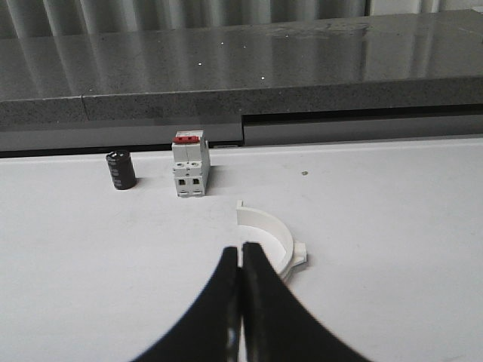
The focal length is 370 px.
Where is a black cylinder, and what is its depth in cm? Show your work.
Location: (119, 164)
Edges: (116, 150), (126, 189)
Size in pixels = √((126 − 116)² + (189 − 150)²) = 40 px
True size ≈ 5.3 cm
Depth = focal length × true size ÷ size in pixels = 370 × 5.3 ÷ 40 = 49.0 cm
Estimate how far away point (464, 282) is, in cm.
32.3
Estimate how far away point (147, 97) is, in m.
0.537
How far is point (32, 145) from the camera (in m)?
0.600
